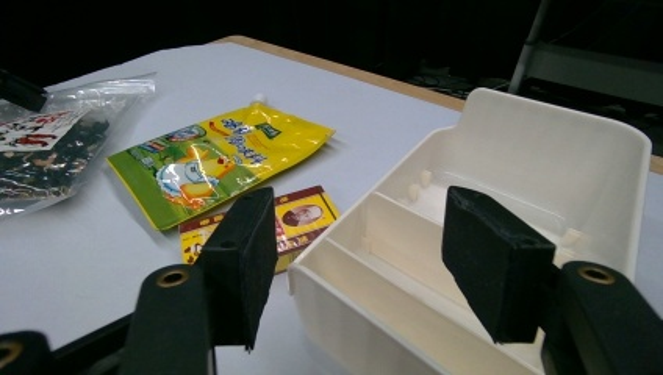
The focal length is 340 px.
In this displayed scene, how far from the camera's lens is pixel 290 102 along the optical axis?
464 millimetres

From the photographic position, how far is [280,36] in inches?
62.61

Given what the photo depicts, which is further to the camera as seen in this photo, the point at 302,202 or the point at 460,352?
the point at 302,202

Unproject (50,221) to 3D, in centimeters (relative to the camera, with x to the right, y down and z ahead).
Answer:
(-25.0, 3.0, 30.1)

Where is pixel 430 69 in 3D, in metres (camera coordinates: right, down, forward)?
(0.646, -0.767, 2.195)

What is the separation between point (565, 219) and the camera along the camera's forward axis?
27.8 centimetres

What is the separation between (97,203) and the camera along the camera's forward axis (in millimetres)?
317

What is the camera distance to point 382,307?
194 millimetres

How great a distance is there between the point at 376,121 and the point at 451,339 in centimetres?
30.4

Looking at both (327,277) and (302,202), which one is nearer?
(327,277)

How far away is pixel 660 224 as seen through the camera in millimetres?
293

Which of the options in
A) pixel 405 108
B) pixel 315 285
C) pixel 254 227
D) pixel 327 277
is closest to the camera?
pixel 254 227

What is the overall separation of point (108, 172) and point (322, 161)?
0.223 metres

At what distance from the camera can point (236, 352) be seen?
0.214 metres

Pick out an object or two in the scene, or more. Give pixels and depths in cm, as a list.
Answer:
- yellow spouted pouch [211,157]: 33.8 cm
- white divided container [563,133]: 26.0 cm
- small red-and-yellow box [302,214]: 27.1 cm

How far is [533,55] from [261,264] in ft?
5.783

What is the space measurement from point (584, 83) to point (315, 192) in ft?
5.377

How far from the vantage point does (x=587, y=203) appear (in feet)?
0.865
